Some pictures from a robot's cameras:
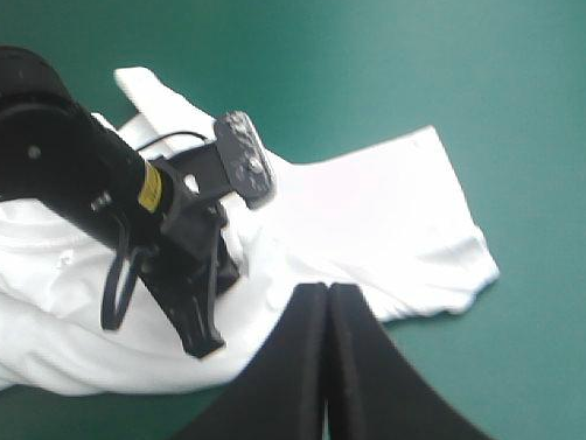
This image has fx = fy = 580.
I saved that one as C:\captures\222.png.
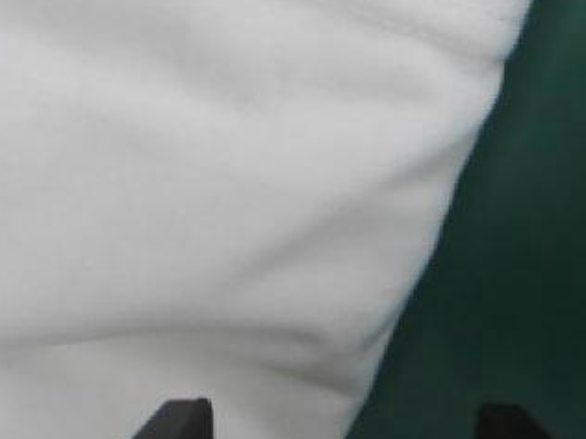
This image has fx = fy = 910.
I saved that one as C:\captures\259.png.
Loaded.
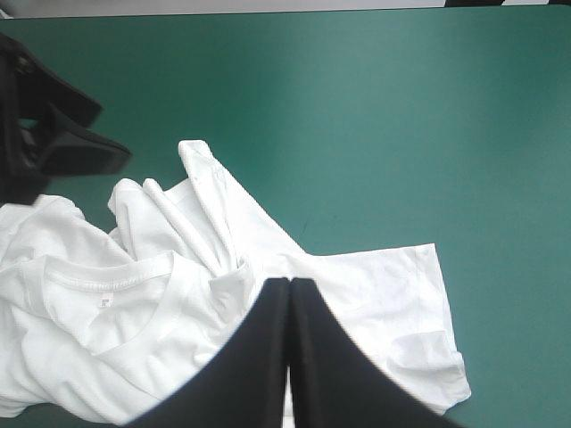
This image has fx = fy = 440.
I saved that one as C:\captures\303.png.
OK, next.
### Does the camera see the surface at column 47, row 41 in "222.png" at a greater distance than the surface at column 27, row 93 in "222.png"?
Yep.

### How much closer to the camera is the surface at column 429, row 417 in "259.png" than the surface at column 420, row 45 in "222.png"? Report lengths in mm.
422

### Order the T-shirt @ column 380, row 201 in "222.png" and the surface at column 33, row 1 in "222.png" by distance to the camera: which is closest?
T-shirt @ column 380, row 201 in "222.png"

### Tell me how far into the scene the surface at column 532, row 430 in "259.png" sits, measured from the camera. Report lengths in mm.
108

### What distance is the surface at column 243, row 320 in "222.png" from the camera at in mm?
462

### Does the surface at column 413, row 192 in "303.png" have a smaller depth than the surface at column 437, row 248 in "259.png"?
Nope.

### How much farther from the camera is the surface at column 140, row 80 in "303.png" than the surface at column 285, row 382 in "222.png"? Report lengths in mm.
596

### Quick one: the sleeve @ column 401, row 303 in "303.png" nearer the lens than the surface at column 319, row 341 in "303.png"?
Nope.

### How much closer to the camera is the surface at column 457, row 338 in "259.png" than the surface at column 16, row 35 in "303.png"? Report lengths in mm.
616

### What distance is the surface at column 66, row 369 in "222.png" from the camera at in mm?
474

